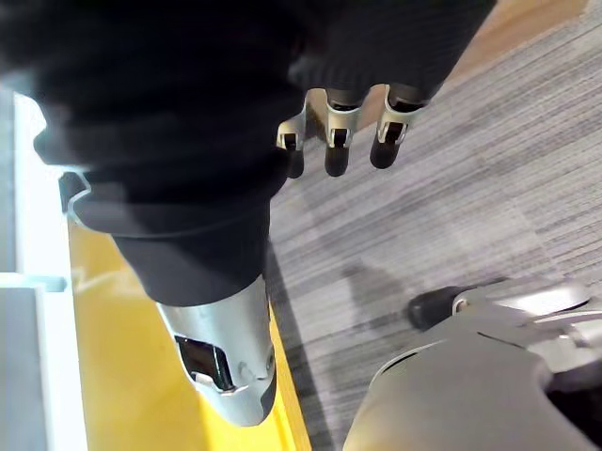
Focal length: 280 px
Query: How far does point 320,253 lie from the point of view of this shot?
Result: ~65.4 cm
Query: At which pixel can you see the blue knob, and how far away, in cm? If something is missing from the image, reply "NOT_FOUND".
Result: NOT_FOUND
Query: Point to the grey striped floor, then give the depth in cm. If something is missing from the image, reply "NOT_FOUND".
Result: 489,189, 54.1 cm
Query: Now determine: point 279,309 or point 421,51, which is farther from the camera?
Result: Point 279,309
